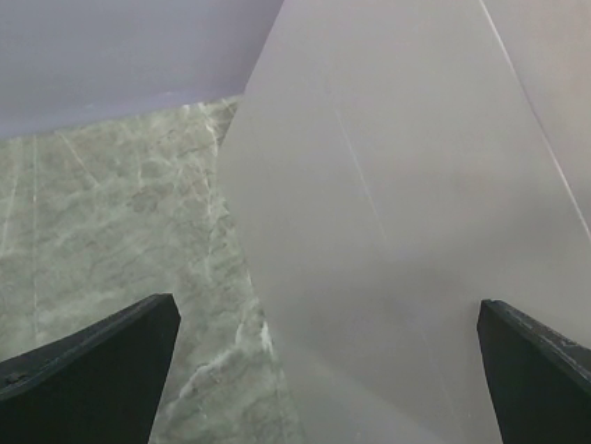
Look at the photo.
> How far back from the lens is the surface at column 420, row 274?
around 18 centimeters
> What depth would a depth sensor at the camera report for the surface at column 156, row 319?
around 14 centimeters
> Where along the depth axis is the surface at column 211, row 196, counting from the camera?
around 34 centimeters
> From the camera, how far is the surface at column 67, row 148?
around 32 centimeters
> Depth reading at the surface at column 319, row 39?
around 22 centimeters
> distance from camera to the surface at column 542, row 299?
around 13 centimeters
> Judging from the image, how far is the surface at column 420, row 274 from the surface at column 252, row 331?
around 16 centimeters
